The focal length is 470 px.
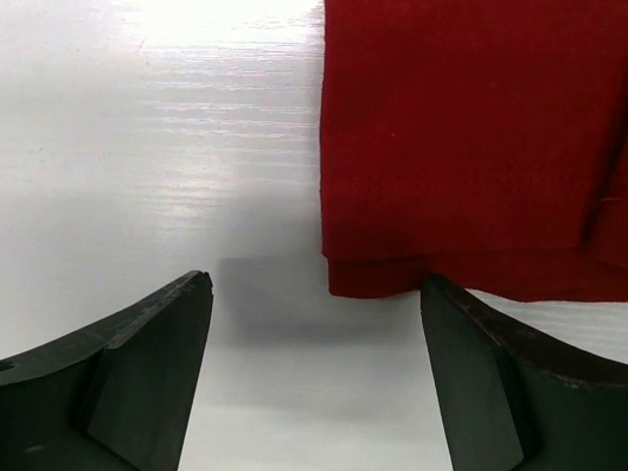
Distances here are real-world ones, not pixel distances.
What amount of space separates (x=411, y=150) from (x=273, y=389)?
0.338ft

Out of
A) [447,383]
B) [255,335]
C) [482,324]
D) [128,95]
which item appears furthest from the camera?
[255,335]

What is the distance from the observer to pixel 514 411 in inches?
2.94

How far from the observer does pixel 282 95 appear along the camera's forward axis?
13.9 cm

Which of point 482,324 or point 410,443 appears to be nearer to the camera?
point 482,324

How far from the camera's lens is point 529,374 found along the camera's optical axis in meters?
0.07

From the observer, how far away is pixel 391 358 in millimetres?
166

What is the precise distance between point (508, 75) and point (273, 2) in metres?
0.07

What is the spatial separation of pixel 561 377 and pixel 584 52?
9.7 cm

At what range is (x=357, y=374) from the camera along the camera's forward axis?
0.558 ft

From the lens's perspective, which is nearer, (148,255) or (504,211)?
(504,211)

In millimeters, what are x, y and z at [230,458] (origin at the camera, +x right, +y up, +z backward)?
(-34, -91, -191)

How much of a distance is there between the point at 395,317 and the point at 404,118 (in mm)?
68

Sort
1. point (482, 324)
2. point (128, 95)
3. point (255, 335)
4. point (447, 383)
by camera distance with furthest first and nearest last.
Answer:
point (255, 335), point (128, 95), point (447, 383), point (482, 324)

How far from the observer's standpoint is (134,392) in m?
0.10

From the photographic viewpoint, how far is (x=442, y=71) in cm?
12.8

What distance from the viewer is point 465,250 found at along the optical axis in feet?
0.47

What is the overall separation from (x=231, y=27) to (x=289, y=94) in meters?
0.03

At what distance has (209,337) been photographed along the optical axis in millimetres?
171

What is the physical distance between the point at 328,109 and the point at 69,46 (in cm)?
8.0

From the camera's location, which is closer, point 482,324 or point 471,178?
point 482,324

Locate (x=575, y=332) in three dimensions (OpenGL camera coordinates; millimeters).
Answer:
(90, -33, -155)

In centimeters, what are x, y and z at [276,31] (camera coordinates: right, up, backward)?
(-1.1, 5.8, -13.3)
